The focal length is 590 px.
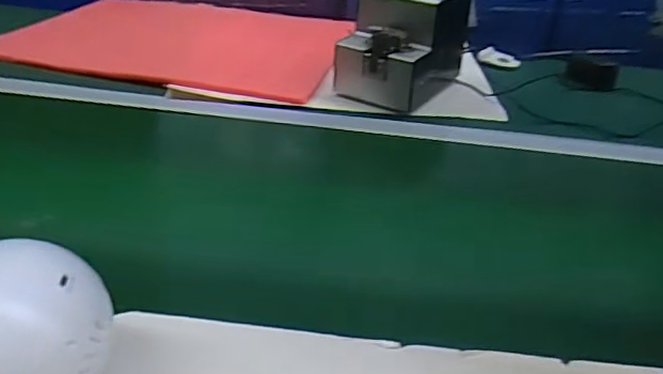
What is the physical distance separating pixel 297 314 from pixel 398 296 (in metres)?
0.214

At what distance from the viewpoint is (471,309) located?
3.549 ft

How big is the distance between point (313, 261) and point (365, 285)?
0.408ft

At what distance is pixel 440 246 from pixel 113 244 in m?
0.663

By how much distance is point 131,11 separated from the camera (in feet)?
3.600

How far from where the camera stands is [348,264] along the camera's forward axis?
3.940 ft

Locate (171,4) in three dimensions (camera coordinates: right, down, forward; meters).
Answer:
(-0.312, -0.354, 1.146)

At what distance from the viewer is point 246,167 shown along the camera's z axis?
4.147ft

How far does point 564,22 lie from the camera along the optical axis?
114.9 cm

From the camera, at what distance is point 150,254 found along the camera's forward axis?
1.231 meters

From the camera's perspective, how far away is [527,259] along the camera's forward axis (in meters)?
1.015

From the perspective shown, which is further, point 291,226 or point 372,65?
point 291,226

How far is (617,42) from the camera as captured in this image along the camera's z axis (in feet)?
3.845

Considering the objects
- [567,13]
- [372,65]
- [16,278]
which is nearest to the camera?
[16,278]

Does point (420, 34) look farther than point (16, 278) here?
Yes

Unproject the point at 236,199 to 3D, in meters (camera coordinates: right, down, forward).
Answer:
(-0.203, 0.026, 1.261)

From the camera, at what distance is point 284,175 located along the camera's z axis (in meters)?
1.257

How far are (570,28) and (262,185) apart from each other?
0.692 meters

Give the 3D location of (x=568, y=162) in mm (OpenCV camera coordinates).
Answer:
(386, -39, 969)

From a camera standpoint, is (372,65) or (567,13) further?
(567,13)

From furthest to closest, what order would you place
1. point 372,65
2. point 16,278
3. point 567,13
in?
point 567,13 → point 372,65 → point 16,278

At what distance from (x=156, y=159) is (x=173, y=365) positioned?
89.9 centimetres

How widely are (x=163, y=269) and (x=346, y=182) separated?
1.382ft
